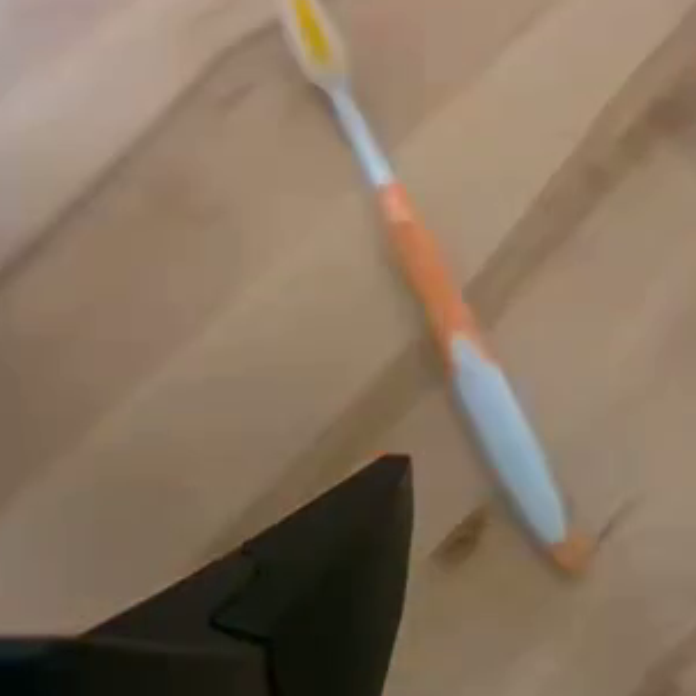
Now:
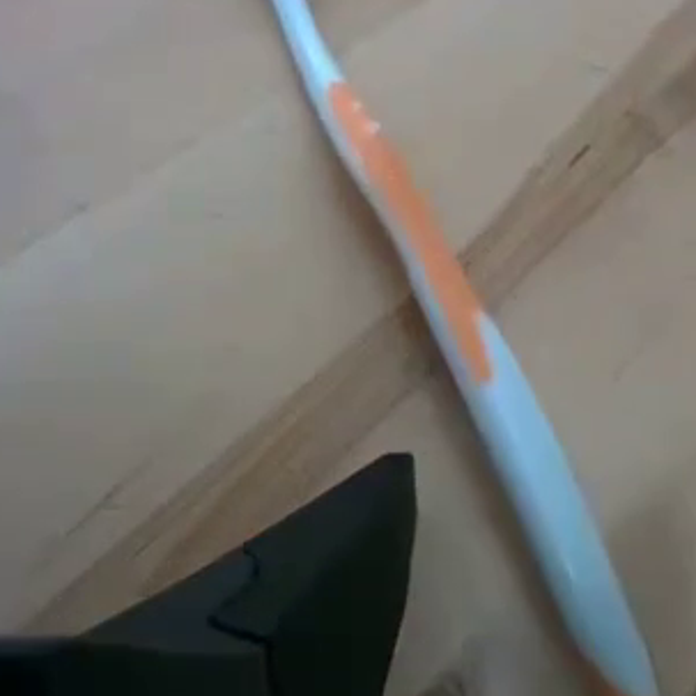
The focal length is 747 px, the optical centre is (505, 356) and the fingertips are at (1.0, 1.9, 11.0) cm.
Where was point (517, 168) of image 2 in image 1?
[509, 219]
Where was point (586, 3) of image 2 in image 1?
[562, 85]
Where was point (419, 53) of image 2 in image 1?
[442, 147]
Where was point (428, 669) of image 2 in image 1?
[461, 512]
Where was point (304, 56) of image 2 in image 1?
[366, 165]
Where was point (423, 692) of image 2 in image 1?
[459, 523]
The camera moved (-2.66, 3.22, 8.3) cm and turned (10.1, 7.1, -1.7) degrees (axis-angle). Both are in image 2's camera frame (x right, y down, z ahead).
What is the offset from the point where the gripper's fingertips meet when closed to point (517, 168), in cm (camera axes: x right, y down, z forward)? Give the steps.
Same point in image 1: (509, 219)
Lens distortion: small
Corrected for the turn = (509, 219) rotated by (-10.1, -7.1, 1.7) degrees = (419, 351)
Parallax in y = 351 - 168 = 183 px
Pixels from centre = 351 - 356 = -5 px
Depth = (focal length · move down - pixels from centre · move ahead) / parallax = (747 · 3.22 - (-5) · 8.3) / 183 = (2405.34 - (-41.5)) / 183 = 2446.84 / 183 = 13.4 cm
Right of the camera = (x - centre x) · depth / focal length = (517 - 505) · 13.4 / 747 = 0.2 cm
Down from the camera = (y - centre y) · depth / focal length = (168 - 356) · 13.4 / 747 = -3.4 cm
From the fingertips = (right, down, depth) - fingertips = (0.2, -3.4, 13.4) - (1.0, 1.9, 11.0) = (-0.8, -5.3, 2.4) cm
Would closing now pinch that exact spot? no
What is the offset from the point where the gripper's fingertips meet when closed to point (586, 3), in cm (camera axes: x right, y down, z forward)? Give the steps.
Same point in image 1: (562, 85)
Lens distortion: small
Corrected for the turn = (562, 85) rotated by (-10.1, -7.1, 1.7) degrees = (474, 227)
Parallax in y = 227 - 3 = 224 px
Pixels from centre = 227 - 356 = -129 px
Depth = (focal length · move down - pixels from centre · move ahead) / parallax = (747 · 3.22 - (-129) · 8.3) / 224 = (2405.34 - (-1070.7)) / 224 = 3476.04 / 224 = 15.5 cm
Right of the camera = (x - centre x) · depth / focal length = (586 - 505) · 15.5 / 747 = 1.7 cm
Down from the camera = (y - centre y) · depth / focal length = (3 - 356) · 15.5 / 747 = -7.3 cm
From the fingertips = (right, down, depth) - fingertips = (1.7, -7.3, 15.5) - (1.0, 1.9, 11.0) = (0.7, -9.2, 4.5) cm
Would closing now pinch that exact spot? no
